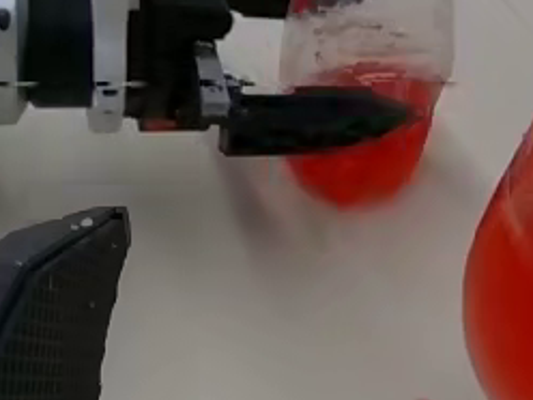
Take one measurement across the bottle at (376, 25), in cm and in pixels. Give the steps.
True size ≈ 6.4 cm
Edge pixels: (284, 25), (452, 25)
Apparent size = 452 - 284 = 168 px
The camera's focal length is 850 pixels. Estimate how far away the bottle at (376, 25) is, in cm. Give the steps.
Depth = focal length * true size / apparent size = 850 * 6.4 / 168 = 32.4 cm
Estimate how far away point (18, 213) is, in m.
0.35
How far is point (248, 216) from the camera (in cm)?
35.8
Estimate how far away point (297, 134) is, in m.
0.31
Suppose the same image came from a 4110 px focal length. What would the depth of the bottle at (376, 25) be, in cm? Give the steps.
Depth = focal length * true size / apparent size = 4110 * 6.4 / 168 = 156.6 cm
